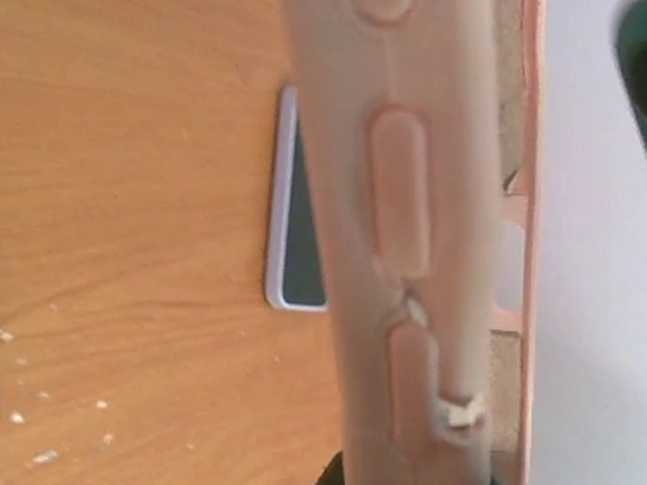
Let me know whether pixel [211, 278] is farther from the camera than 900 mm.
nope

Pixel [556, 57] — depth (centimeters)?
It's about 66.8 cm away.

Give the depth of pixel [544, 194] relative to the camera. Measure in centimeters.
68.6 cm.

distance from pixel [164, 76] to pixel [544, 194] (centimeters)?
It's about 45.4 cm.

